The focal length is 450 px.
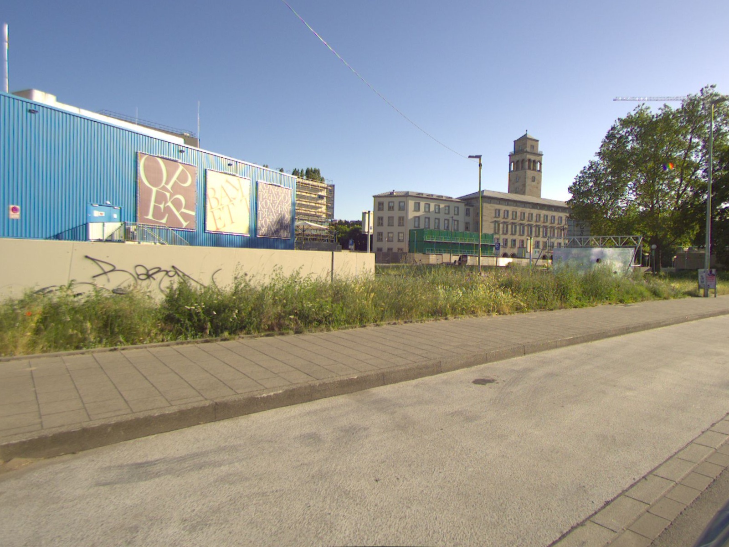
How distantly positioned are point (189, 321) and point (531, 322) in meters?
6.59

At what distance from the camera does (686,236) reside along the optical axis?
60.1m

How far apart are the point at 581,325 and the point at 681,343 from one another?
1.84 meters

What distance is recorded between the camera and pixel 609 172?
61173 mm

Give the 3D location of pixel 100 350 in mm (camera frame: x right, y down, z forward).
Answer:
(-3275, 924, 5772)

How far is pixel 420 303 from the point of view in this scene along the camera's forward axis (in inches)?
376

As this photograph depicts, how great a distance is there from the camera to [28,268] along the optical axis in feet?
23.2

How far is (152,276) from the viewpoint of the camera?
321 inches

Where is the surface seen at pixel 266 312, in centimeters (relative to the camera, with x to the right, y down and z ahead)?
(-159, 62, 744)

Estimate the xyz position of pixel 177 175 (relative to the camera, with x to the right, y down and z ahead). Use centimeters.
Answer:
(-1250, -632, 3071)

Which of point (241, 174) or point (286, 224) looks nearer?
point (241, 174)

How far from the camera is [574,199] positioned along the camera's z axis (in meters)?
63.4

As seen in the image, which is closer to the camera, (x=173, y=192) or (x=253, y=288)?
(x=253, y=288)

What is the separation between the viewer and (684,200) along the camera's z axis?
174ft

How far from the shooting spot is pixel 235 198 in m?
35.4

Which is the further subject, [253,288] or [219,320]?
[253,288]

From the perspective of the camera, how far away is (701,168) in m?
52.0

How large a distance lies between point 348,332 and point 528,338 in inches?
121

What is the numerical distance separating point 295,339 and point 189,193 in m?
27.8

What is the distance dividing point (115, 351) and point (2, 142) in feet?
74.8

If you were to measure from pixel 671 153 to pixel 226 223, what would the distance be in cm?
4919

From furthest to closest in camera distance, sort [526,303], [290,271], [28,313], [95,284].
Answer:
[526,303], [290,271], [95,284], [28,313]

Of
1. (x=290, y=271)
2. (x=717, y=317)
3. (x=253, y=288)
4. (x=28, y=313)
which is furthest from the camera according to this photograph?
(x=717, y=317)
